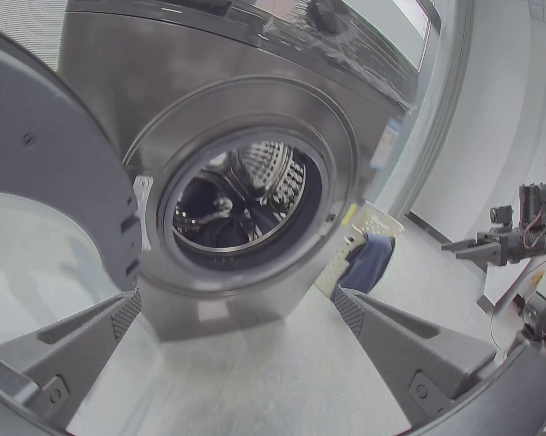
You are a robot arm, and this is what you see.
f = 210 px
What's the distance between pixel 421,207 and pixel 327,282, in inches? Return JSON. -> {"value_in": 76.4}
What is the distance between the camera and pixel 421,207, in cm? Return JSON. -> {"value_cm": 214.6}
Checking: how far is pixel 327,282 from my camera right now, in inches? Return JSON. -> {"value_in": 34.9}
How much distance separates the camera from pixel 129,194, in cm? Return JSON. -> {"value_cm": 17.9}
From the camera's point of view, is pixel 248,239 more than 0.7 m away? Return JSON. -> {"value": false}
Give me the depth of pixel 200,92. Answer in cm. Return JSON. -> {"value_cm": 19.8}
